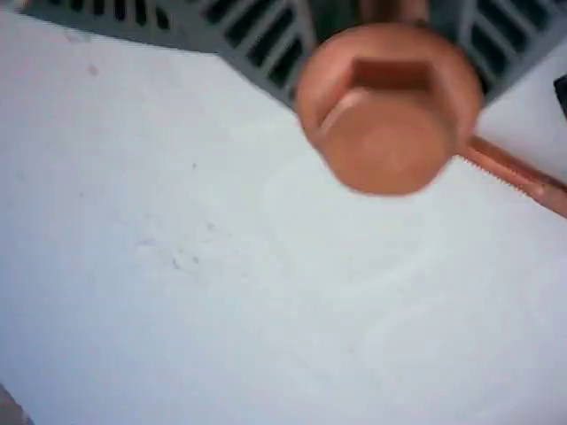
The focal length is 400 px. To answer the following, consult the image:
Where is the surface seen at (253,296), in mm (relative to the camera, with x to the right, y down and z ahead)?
(-19, 54, 260)

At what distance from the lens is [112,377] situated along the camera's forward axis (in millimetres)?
232

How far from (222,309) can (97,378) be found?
8.0 centimetres

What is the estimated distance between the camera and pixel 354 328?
10.16 inches

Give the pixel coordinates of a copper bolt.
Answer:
(385, 114)

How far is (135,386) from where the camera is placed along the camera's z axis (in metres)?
0.234

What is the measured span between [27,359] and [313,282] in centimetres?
17.2

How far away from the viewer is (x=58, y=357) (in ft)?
0.759

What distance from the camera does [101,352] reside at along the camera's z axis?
23.7 centimetres

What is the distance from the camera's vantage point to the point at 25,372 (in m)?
0.225

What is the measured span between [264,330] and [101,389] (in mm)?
99

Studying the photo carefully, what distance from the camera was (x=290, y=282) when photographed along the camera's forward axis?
25.9 centimetres

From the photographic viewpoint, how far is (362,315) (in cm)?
25.7

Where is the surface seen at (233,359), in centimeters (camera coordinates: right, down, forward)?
(-3.1, 9.2, 25.2)
